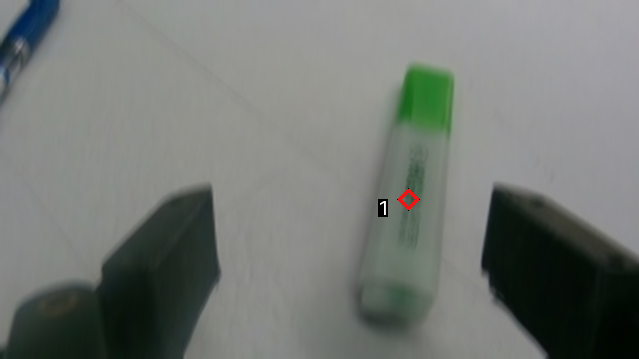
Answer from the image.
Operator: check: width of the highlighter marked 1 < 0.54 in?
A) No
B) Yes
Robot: A
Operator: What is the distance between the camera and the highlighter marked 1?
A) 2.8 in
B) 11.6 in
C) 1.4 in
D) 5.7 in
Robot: D
